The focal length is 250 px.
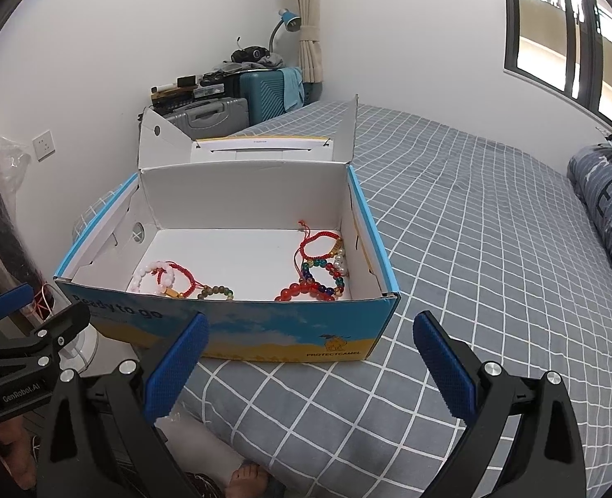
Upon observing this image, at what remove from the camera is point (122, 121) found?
2.414ft

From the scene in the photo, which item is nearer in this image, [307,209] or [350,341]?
[350,341]

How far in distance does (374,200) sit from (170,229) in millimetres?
407

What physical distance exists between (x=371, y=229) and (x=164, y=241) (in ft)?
1.10

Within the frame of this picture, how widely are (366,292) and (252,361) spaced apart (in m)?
0.14

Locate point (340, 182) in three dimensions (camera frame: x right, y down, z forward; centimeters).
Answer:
(5.1, -9.7, 35.8)

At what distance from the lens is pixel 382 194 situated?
53.8 cm

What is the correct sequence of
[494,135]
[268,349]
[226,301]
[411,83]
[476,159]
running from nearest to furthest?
[226,301] < [268,349] < [476,159] < [494,135] < [411,83]

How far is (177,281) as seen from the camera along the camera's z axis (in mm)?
323

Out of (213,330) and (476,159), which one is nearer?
(213,330)

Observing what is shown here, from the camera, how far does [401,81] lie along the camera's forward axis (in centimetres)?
100.0

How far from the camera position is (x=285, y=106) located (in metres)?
1.14

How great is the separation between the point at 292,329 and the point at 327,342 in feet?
0.13

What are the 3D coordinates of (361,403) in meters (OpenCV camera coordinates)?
(0.052, 0.150, 0.208)

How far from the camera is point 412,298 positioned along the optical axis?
0.31m

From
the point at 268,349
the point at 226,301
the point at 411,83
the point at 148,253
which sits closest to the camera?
the point at 226,301

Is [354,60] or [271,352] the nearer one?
[271,352]

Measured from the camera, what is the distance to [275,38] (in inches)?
43.64

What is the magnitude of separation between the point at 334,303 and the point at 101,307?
22.6 centimetres

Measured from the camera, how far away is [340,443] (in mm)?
180

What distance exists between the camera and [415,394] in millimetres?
209

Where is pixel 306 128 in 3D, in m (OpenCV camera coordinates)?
(-0.001, -0.490, 0.950)

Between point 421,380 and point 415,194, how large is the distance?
17.60 inches
